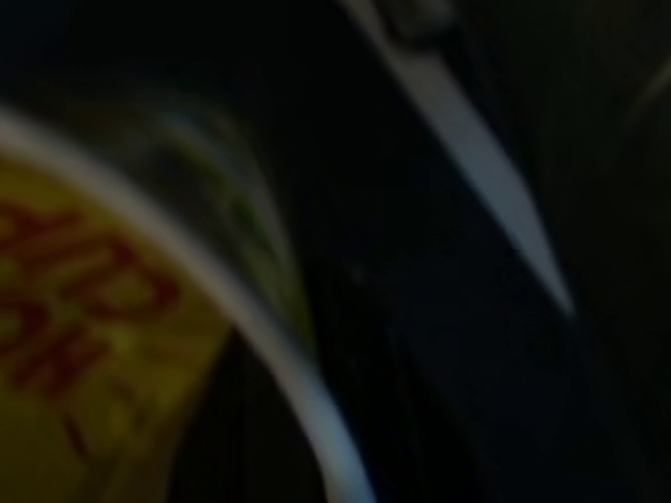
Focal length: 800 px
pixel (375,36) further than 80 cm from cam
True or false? False.
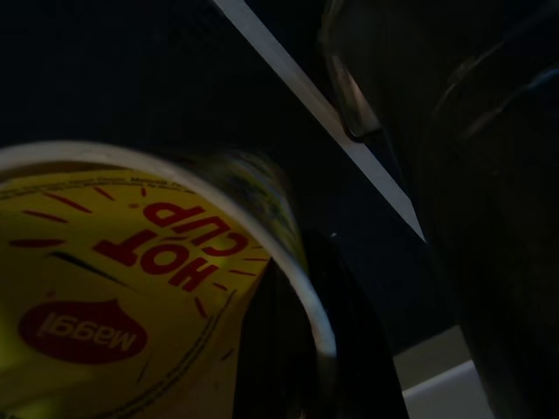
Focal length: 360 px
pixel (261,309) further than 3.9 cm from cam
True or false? True.
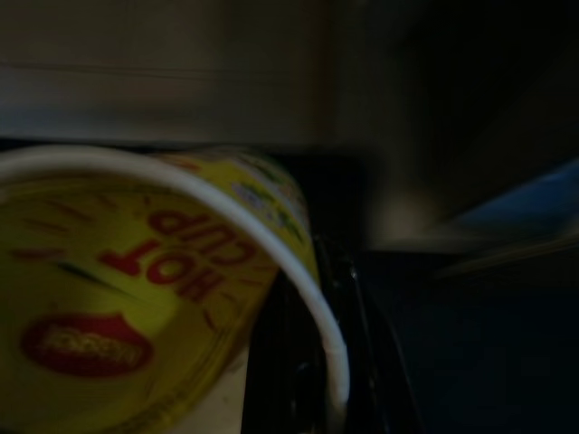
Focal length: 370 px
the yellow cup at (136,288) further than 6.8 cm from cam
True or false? True.
